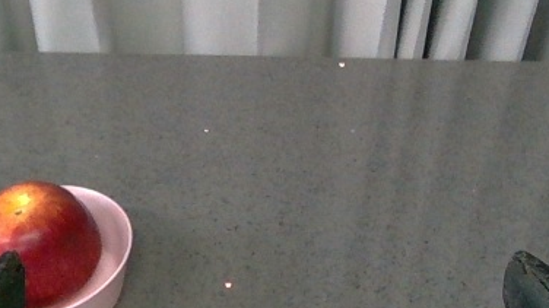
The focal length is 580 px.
- How far would my fingertips travel in a straight line to get to the apple?
- 27.0 cm
